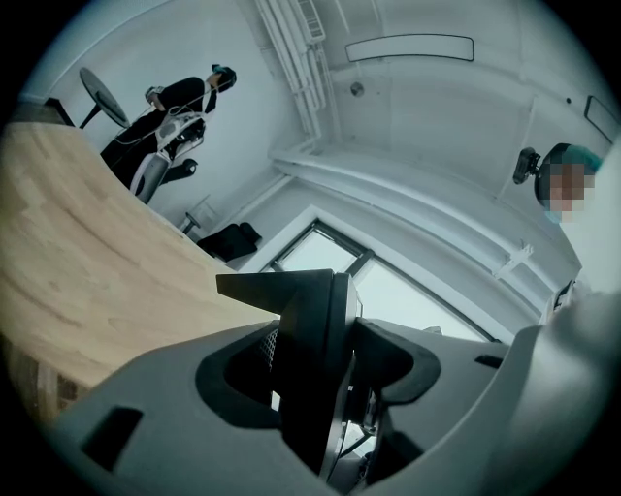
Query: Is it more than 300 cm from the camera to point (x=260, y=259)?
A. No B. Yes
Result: A
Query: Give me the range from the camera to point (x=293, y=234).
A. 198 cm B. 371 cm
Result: A
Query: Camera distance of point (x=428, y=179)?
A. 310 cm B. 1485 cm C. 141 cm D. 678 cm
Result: C
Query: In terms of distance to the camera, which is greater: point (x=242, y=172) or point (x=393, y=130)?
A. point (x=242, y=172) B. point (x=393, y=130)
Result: A
